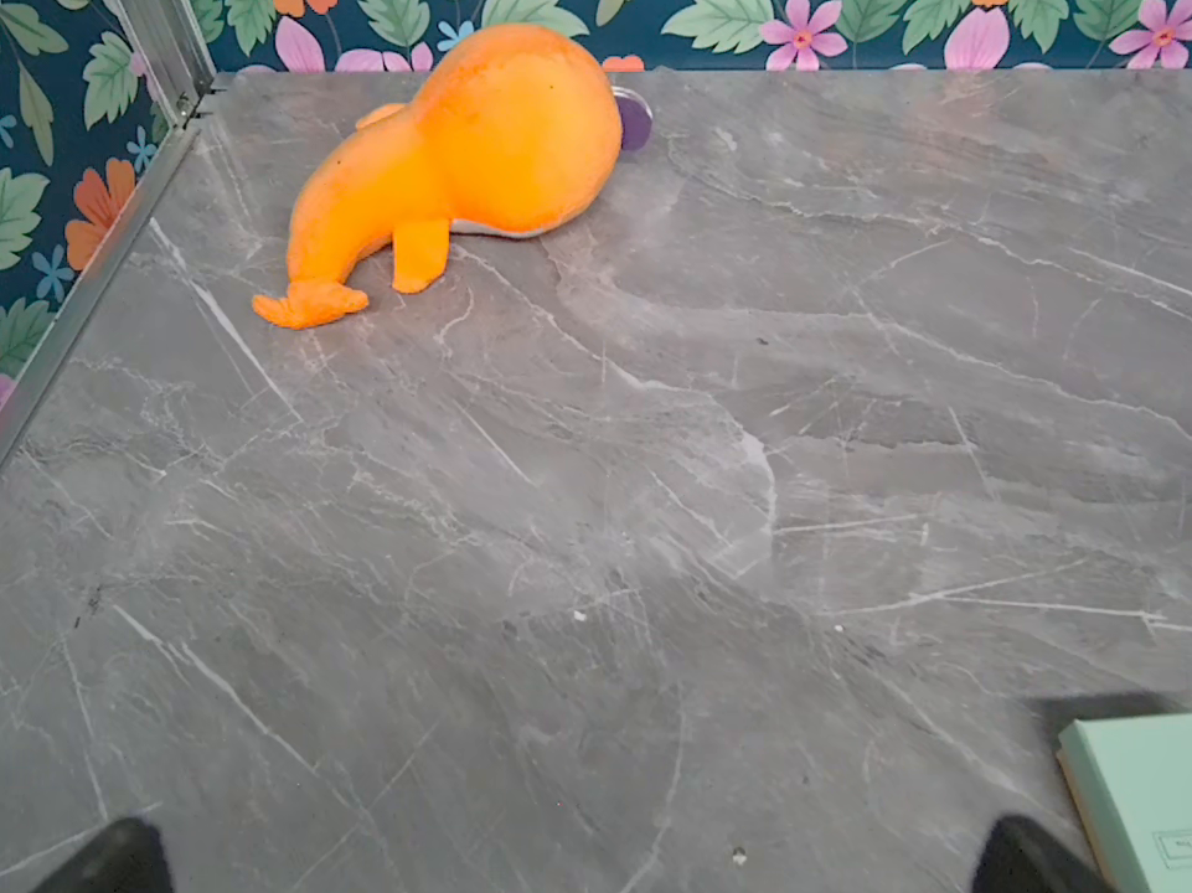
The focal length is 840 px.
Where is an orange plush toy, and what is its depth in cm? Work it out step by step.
Position in the image: (496, 151)
Edges: (271, 322), (598, 67)
Apparent size = sqrt((598 - 271)^2 + (322 - 67)^2) = 415 px
True size: about 21.8 cm
Depth = focal length * true size / apparent size = 840 * 21.8 / 415 = 44.1 cm
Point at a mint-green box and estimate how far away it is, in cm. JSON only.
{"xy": [1191, 844], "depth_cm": 26.5}
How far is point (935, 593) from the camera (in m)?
0.350
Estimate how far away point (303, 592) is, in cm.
36.7
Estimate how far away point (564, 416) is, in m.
0.416
